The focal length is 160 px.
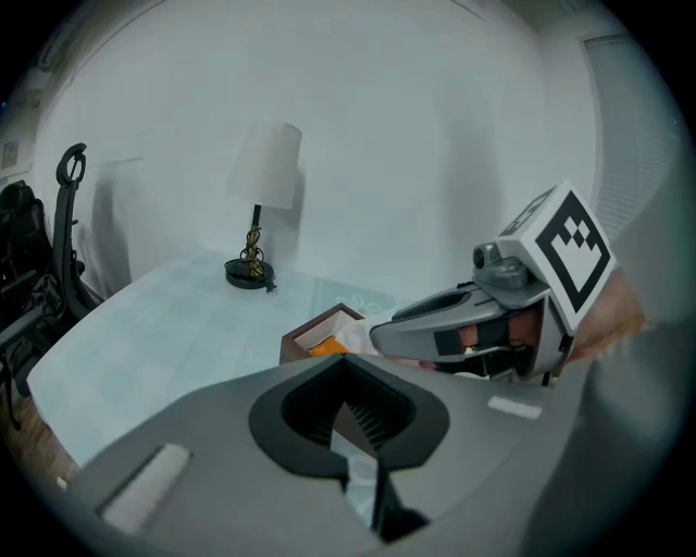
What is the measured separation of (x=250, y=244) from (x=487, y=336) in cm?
45.1

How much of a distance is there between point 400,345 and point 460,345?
4.5cm

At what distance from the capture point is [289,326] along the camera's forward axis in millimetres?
316

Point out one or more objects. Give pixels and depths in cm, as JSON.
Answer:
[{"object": "box", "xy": [307, 330], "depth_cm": 20.7}]

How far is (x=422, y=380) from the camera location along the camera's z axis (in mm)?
68

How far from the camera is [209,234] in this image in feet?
1.460

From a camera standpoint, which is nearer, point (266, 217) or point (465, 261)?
point (266, 217)

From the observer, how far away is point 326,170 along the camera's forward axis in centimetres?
40.5

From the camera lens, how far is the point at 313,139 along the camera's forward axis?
36.5cm

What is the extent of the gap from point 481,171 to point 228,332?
0.790 metres

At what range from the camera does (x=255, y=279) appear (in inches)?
14.86

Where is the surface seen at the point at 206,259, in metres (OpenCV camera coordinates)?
(-0.433, -0.056, 0.407)

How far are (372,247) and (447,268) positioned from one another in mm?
293

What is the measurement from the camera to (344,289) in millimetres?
519

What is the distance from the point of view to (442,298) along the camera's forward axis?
0.482 feet

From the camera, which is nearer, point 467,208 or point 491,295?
point 491,295

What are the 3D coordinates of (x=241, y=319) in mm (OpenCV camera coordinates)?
(-210, 82, 286)
